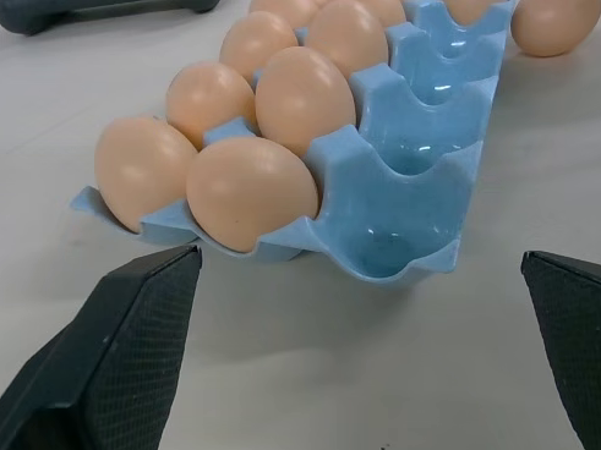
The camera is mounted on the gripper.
farthest of the spot at <435, 0> and the spot at <557, 371> ... spot at <435, 0>
farthest of the spot at <268, 104> and the spot at <378, 334> ... spot at <268, 104>
farthest of the spot at <105, 213> and the spot at <398, 217> ... spot at <105, 213>
camera-to-spot at <568, 170> distance (centimetres) ... 19.6
distance from the spot at <268, 104> to the spot at <568, 170> (centimetres) ... 12.7
